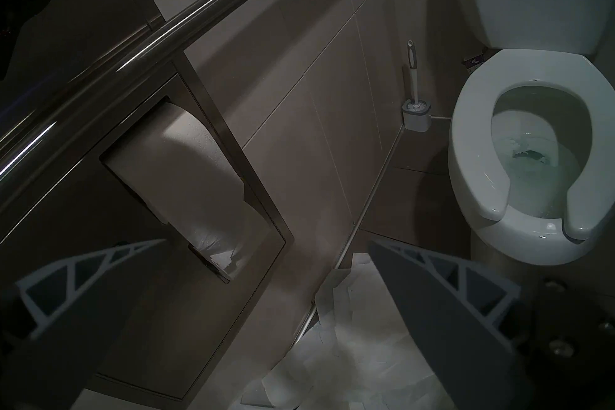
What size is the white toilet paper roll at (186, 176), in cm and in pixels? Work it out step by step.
True span ≈ 23.2 cm
Edges: (134, 124), (243, 232)
Apparent span = √((243 − 134)² + (232 − 124)²) = 153 px
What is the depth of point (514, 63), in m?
0.631
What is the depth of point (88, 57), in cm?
32.9
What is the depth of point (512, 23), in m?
0.629
